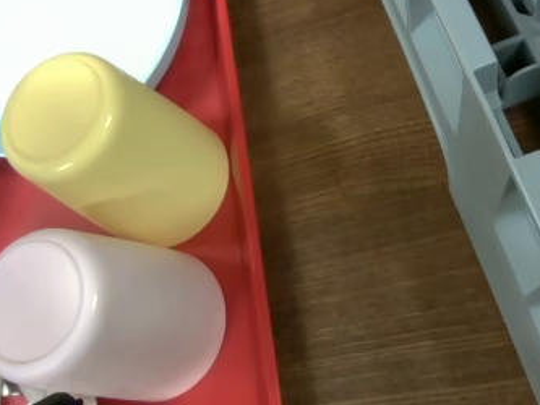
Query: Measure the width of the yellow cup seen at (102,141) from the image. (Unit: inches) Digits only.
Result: 2.3
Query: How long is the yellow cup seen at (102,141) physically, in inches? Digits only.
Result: 3.9
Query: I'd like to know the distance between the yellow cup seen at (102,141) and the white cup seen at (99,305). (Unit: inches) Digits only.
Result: 2.4
